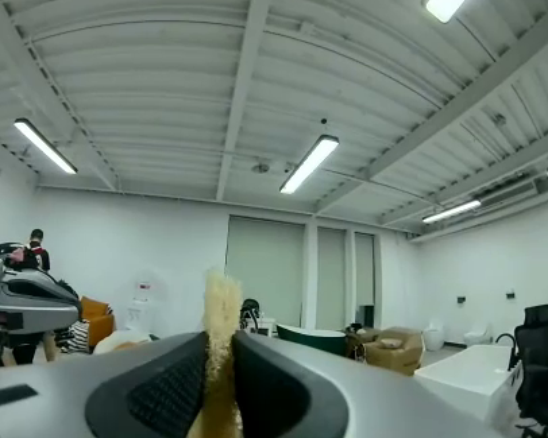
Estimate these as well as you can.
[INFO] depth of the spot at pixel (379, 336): 2.94 m.
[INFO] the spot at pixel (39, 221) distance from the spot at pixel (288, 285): 4.98 m.
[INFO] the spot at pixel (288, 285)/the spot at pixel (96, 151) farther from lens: The spot at pixel (288, 285).
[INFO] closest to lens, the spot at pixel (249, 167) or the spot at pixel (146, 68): The spot at pixel (146, 68).
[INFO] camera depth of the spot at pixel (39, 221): 2.26 m.
